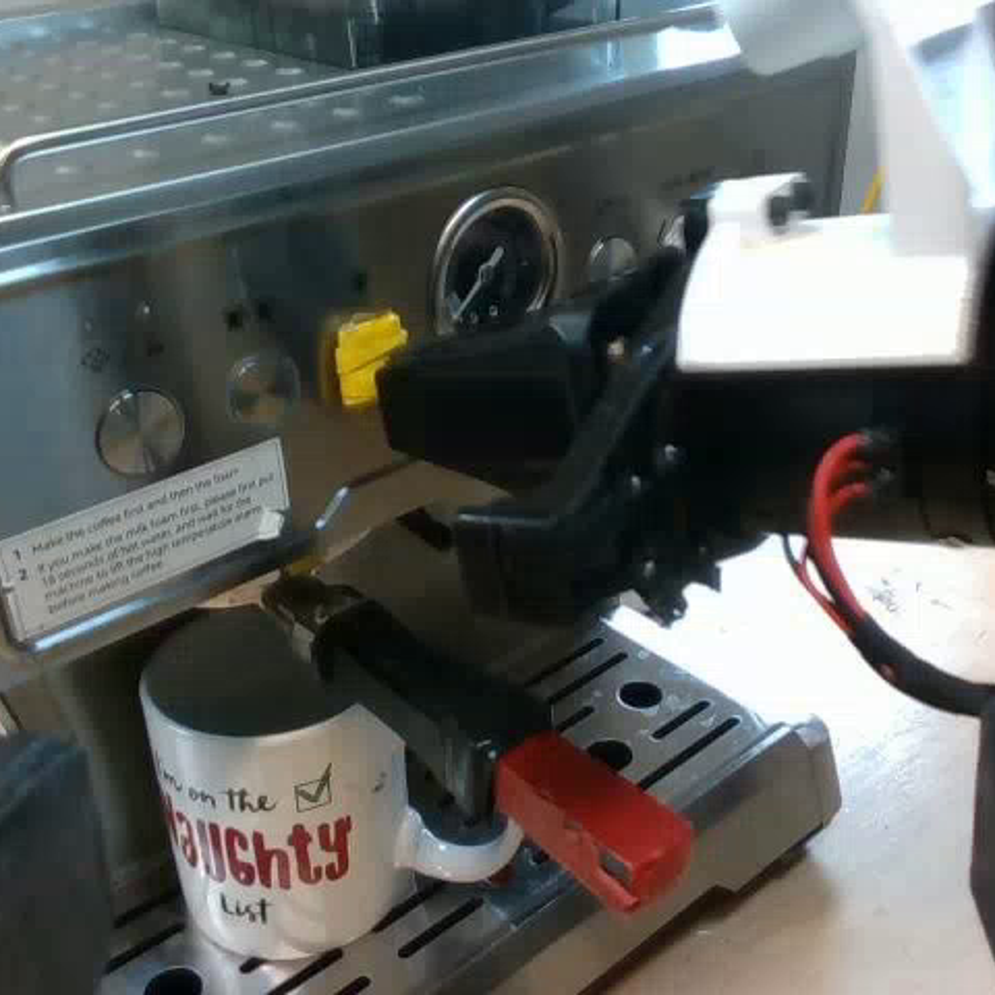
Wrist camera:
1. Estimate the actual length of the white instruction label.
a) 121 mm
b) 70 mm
b)
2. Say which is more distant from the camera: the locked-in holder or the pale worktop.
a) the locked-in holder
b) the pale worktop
b)
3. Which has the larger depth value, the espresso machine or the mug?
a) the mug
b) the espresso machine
a)
